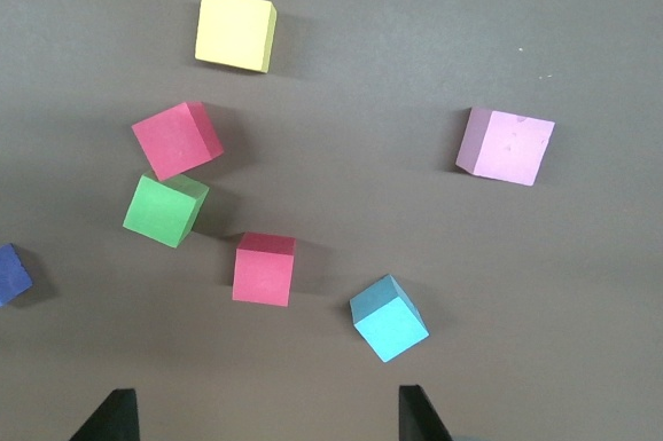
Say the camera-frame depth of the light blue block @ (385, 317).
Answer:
about 471 millimeters
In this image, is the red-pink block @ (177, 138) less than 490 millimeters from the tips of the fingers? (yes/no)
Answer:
yes
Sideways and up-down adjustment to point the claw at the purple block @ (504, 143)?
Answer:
right 206 millimeters and up 112 millimeters
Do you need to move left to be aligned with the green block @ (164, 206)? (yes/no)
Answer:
yes
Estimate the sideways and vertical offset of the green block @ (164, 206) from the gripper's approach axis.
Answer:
left 121 millimeters and up 51 millimeters
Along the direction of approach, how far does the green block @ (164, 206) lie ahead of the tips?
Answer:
about 293 millimeters
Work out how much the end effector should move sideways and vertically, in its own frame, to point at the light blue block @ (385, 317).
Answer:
right 107 millimeters and down 68 millimeters
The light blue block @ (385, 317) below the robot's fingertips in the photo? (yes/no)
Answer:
no
